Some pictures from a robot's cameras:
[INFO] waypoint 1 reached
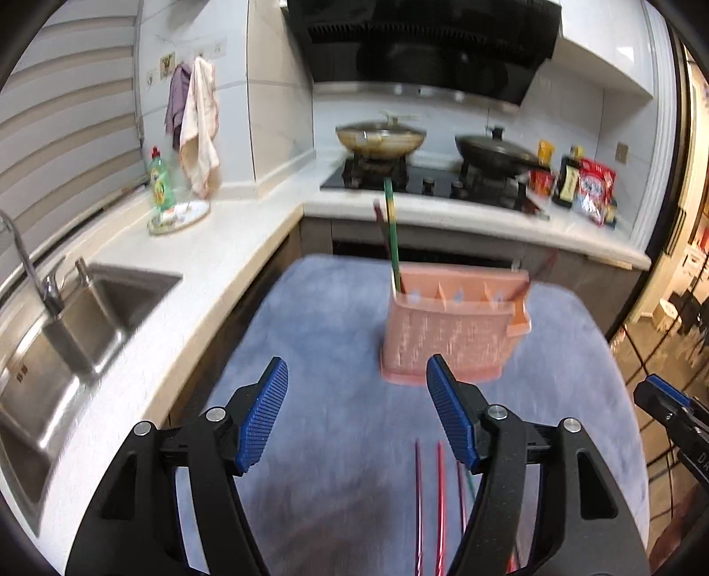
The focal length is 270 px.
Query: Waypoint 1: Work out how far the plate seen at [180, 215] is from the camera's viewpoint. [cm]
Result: 64.8
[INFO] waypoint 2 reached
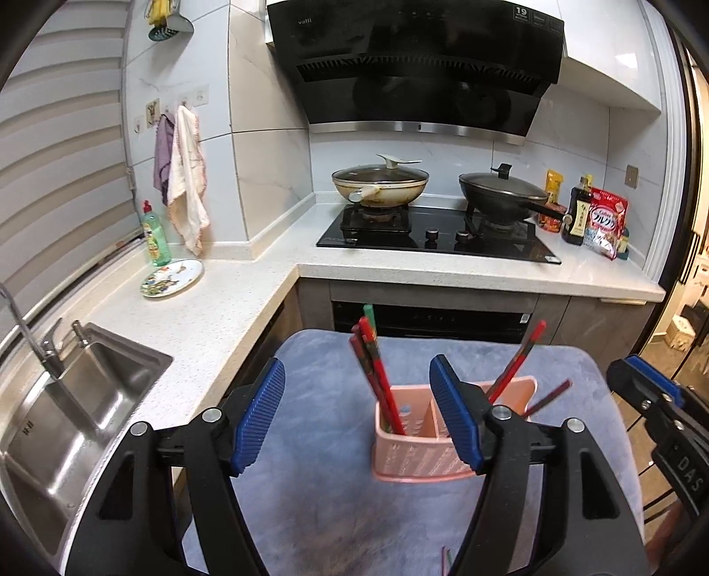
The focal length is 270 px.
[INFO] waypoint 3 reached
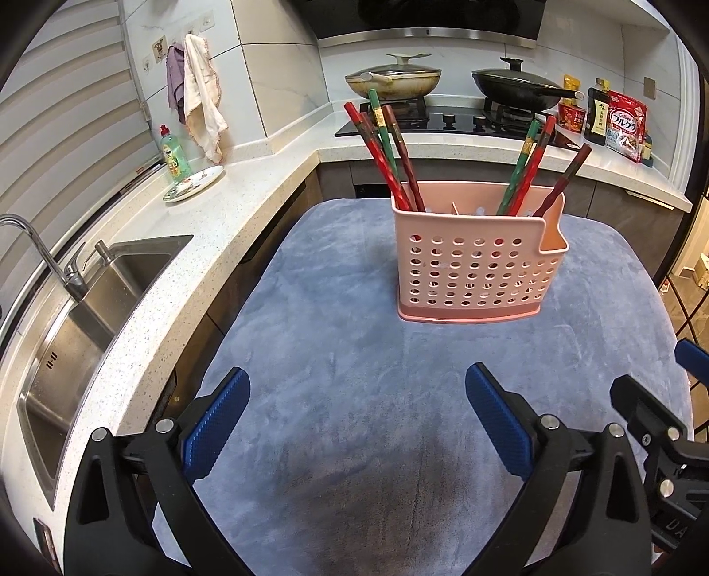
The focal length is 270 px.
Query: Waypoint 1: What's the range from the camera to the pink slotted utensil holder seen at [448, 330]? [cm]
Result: 28.5
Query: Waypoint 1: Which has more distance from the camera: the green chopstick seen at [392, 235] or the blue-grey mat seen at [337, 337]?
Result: blue-grey mat
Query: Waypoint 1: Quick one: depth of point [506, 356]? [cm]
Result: 32.6
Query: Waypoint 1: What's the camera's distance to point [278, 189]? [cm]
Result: 80.7
